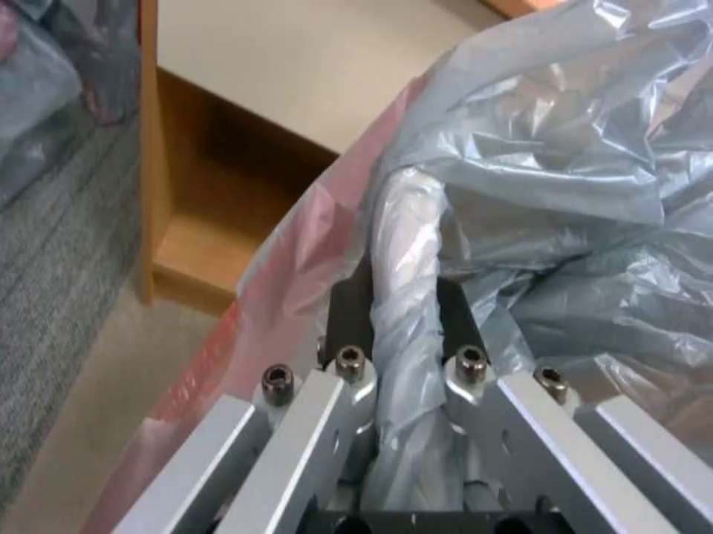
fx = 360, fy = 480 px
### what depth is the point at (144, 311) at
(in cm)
about 49.8 cm

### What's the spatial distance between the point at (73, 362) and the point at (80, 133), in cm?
about 32.6 cm

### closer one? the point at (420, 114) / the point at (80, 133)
the point at (420, 114)

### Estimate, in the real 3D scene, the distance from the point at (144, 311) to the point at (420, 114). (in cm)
about 50.3 cm

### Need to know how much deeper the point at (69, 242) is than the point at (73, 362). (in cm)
about 7.3 cm

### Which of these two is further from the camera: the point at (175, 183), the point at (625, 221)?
the point at (175, 183)

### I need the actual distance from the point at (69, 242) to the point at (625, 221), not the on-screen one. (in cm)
about 62.6 cm

